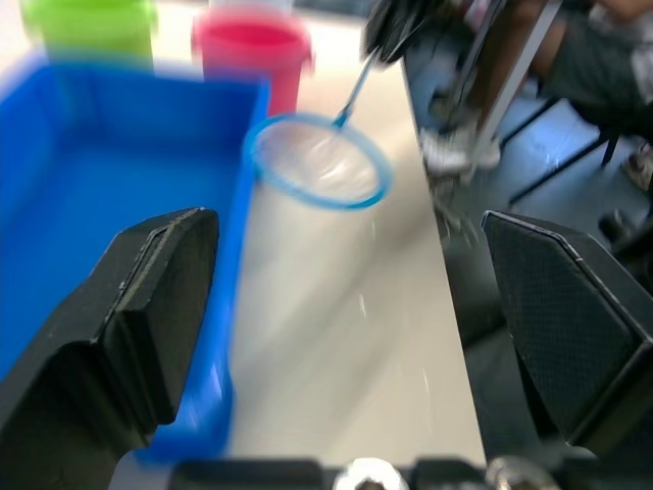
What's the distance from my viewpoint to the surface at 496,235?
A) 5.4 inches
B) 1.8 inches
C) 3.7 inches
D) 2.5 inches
C)
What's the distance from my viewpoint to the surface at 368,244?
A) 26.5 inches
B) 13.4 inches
B)
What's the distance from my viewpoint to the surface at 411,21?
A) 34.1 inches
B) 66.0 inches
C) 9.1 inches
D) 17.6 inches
C)
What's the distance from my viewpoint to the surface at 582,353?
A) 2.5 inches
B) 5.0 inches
A)
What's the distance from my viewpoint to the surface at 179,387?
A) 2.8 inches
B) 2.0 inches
A)
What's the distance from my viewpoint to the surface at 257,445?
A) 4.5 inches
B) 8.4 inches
B)
